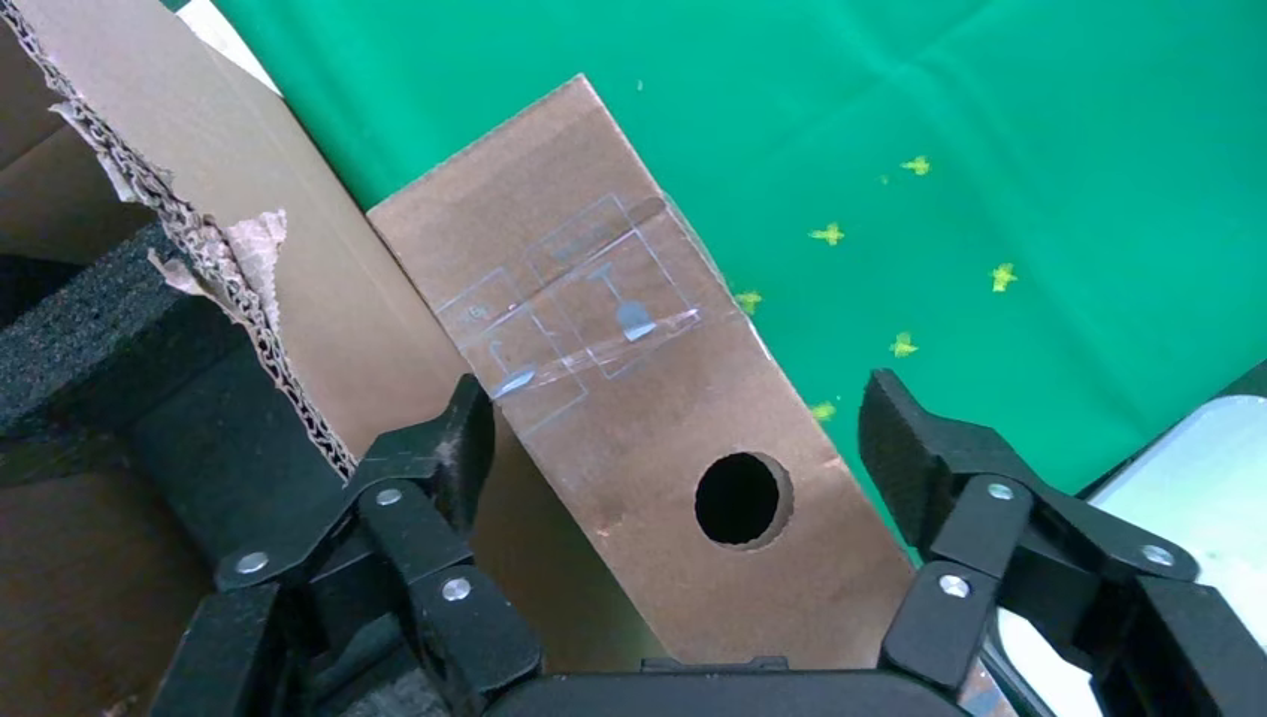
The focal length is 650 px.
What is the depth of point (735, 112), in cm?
36.5
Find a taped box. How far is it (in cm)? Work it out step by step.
Pixel: (556, 265)
Edge pixels: (552, 484), (760, 342)
Size in pixels = √((760 − 552)² + (484 − 342)²) = 252 px
Real size ≈ 5.5 cm
Depth = focal length × real size ÷ size in pixels = 650 × 5.5 ÷ 252 = 14.2 cm
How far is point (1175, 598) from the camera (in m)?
0.089
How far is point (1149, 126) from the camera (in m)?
0.375
